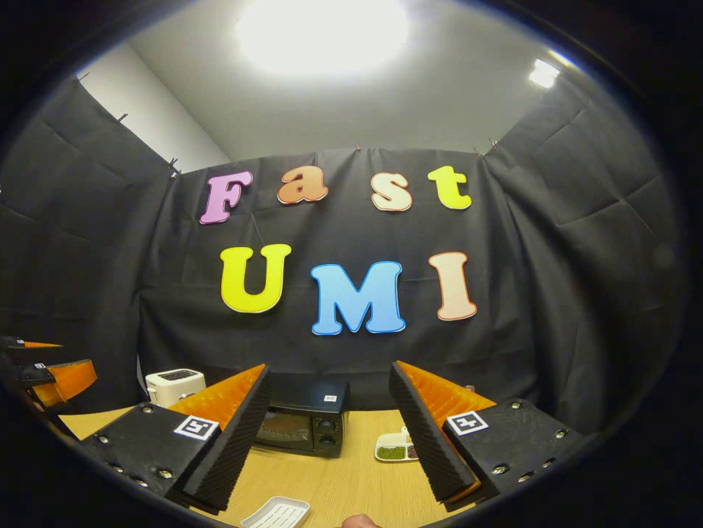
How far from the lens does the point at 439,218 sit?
907mm

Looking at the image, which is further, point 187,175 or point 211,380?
point 187,175

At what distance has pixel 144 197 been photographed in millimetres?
876

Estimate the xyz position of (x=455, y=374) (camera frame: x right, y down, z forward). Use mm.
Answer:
(383, 436, 696)

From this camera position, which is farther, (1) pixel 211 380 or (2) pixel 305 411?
(1) pixel 211 380

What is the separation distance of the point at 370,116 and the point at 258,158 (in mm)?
1174

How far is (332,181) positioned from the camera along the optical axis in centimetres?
98.6

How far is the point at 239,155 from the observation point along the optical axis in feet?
7.084

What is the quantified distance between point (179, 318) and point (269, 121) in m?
2.038

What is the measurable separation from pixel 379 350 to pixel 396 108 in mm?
1905

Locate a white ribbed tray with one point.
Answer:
[277,513]

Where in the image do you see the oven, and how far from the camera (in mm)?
(303, 429), 395 mm

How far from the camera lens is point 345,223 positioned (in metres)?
0.916

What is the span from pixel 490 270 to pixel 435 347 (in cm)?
40.1

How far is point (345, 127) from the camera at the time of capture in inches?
70.66

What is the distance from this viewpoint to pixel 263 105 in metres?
1.551

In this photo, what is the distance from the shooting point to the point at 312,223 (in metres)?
0.925

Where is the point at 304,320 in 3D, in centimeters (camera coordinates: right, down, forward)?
(-16.2, 22.8, 80.0)

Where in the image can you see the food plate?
(394,447)

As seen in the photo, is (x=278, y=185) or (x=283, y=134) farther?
(x=283, y=134)
